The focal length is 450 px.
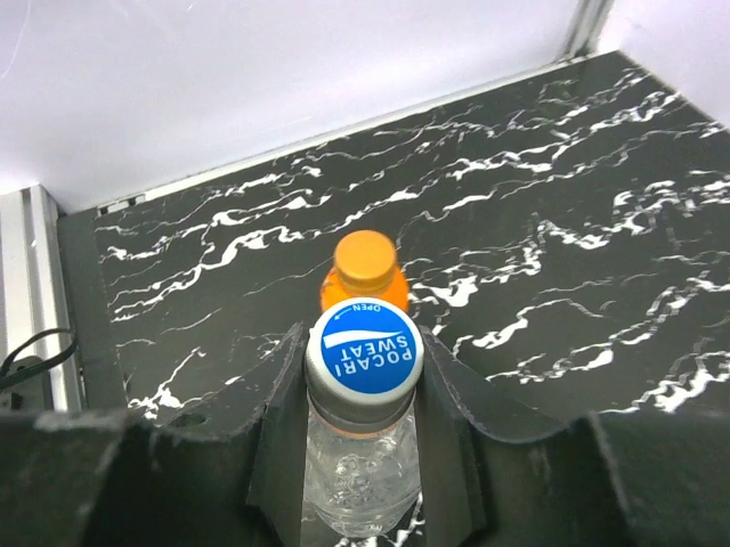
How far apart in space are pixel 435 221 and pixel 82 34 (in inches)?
14.12

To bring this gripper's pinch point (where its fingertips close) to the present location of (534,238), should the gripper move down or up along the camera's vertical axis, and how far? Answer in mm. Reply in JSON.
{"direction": "up", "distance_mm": 59}

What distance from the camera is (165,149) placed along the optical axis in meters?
0.502

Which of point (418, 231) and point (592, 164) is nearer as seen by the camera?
point (418, 231)

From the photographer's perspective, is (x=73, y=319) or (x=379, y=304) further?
(x=73, y=319)

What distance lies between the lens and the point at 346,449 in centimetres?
13.3

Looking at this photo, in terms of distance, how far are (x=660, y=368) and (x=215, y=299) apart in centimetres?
38.8

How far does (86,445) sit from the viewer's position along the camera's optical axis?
0.034m

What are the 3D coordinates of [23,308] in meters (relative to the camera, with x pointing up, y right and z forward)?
(-0.027, -0.309, 0.394)

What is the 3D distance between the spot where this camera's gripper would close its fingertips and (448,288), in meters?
0.270

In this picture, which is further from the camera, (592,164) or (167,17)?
(592,164)

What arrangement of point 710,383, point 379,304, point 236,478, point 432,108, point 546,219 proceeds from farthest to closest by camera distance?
1. point 432,108
2. point 546,219
3. point 710,383
4. point 379,304
5. point 236,478

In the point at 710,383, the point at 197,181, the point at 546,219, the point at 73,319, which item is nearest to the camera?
the point at 710,383

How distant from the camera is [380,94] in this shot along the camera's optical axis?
0.575 m

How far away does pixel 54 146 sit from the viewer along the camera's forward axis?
0.446m

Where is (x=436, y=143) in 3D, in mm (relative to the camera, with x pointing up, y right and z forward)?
(156, 77, 514)

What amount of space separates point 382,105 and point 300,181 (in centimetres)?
18.7

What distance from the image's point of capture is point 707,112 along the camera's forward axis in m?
0.545

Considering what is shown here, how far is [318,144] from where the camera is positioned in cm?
51.3

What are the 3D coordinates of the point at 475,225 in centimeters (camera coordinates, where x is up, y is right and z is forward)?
(5.4, 10.6, 44.9)

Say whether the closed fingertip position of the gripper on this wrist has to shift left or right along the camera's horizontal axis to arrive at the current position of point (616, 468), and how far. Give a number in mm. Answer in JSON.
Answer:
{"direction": "right", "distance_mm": 20}

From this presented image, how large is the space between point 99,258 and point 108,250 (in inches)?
0.44

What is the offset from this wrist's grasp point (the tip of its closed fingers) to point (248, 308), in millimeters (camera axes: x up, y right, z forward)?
(-7, -106, 248)

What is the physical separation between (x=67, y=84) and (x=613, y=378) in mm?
548

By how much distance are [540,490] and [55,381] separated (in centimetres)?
41.5

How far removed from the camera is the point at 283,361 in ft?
0.360

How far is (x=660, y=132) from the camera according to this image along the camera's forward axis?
20.75 inches
